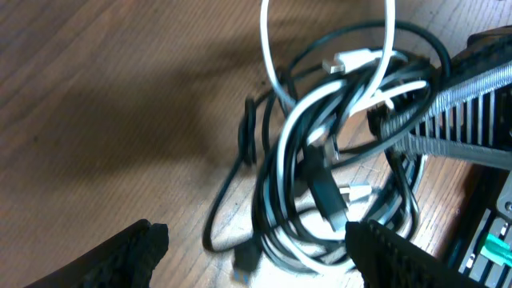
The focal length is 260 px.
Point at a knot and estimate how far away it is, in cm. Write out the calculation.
Position in the image: (248, 124)
Edges: (246, 99), (247, 165)
Size in the image = √((247 − 246)² + (165 − 99)²) = 66 px
Physical size ≈ 6.0 cm
Distance from the camera = focal length × physical size ÷ size in the image = 260 × 6.0 ÷ 66 = 23.6 cm
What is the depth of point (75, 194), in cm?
21.2
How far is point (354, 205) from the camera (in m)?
0.252
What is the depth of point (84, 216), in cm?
21.2
